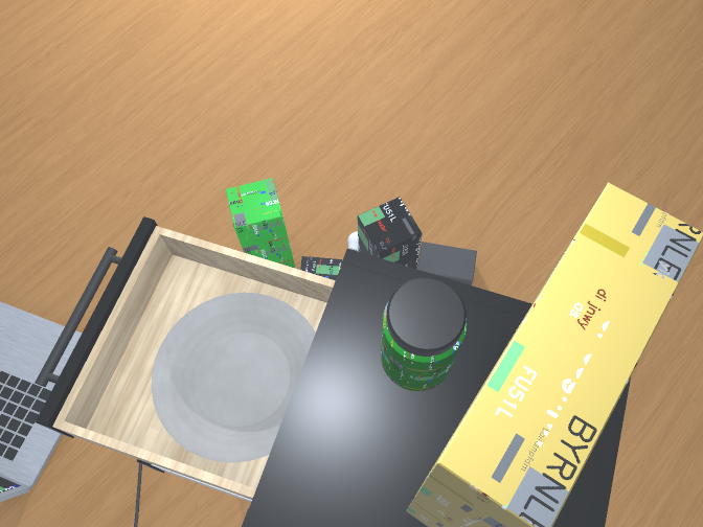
Please tell me the depth of the jar @ x=422, y=333 as seen from the camera. Answer in a sentence. That's 20.2 inches.
Please report how much more distance separates the camera from the spot at pixel x=148, y=89 than from the box @ x=259, y=222. Tell me briefly. Just about 14.1 inches.
How far are the jar @ x=422, y=333 and the spot at pixel x=148, y=89 from each other? Tell me briefly. Around 38.8 inches.
What's the camera depth reading for the spot at pixel x=430, y=183? Tell me briefly. Estimated at 47.4 inches.
